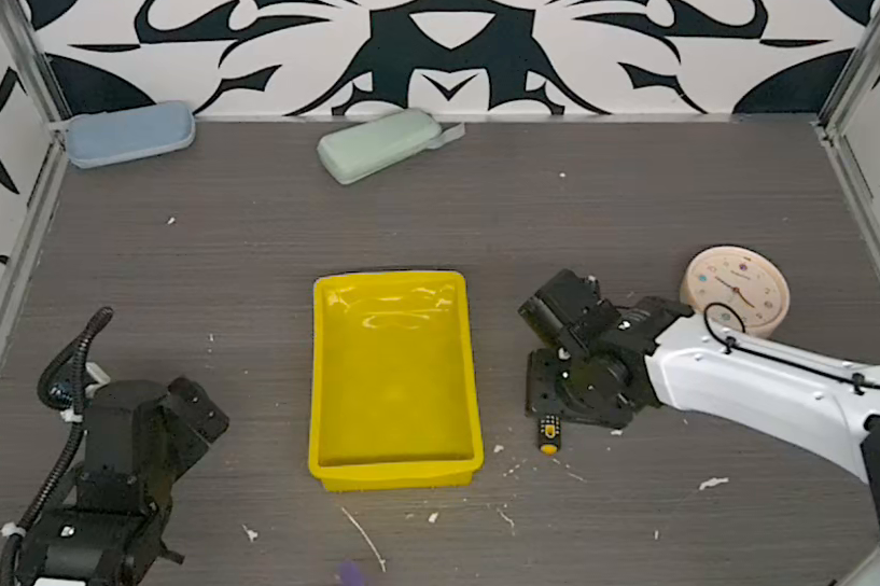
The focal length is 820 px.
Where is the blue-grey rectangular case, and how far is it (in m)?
(109, 137), 1.190 m
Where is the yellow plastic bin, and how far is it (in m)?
(393, 405), 0.938 m
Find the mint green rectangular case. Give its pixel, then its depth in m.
(350, 156), 1.164 m
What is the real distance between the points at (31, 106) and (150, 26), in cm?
22.9
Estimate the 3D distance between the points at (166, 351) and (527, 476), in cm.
45.4
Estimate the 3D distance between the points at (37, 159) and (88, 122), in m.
0.117
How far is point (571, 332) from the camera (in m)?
0.708
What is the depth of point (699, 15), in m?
1.147
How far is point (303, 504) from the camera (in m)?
0.876
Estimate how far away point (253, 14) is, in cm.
114.7
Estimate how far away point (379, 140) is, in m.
1.180
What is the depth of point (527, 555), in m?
0.839
